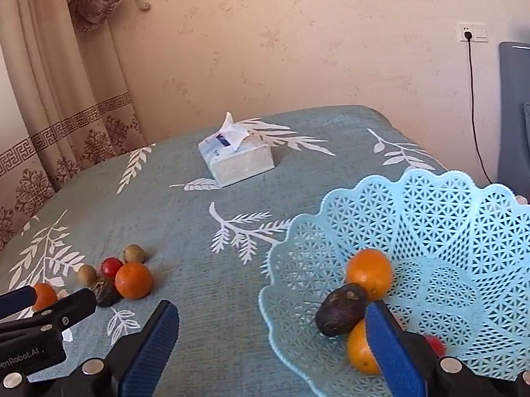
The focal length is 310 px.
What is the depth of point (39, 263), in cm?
39.3
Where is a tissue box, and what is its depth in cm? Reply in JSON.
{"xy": [229, 166], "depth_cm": 43.6}
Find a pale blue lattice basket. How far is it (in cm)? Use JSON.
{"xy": [480, 280], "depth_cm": 19.8}
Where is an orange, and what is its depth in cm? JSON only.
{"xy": [370, 269], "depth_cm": 21.0}
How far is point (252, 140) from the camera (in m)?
0.45
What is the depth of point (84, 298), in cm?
17.4
